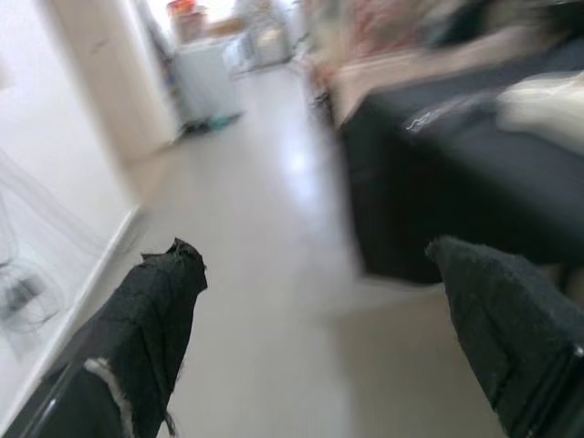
Question: is the spot at (513, 369) nearer to camera compared to the table located at (474, 155)
Answer: Yes

Question: Nearer to camera: the spot at (386, 260), or the spot at (169, 362)?
Answer: Should be the spot at (169, 362).

Question: Range to the spot at (475, 279)?
Answer: The camera is 8.3 centimeters from the spot at (475, 279).

Question: Depth estimate for the spot at (495, 65), please.
Answer: The spot at (495, 65) sits about 73.8 centimeters away.

Question: How far is the spot at (372, 71) from where the picture was taken?
Answer: It's about 100.0 centimeters away.

Question: Depth reading at the spot at (422, 144)?
Answer: Its depth is about 47.6 centimeters.

Question: Between the table located at (474, 155) and the spot at (475, 279), what's the distance?
Answer: Looks like 34.3 centimeters.

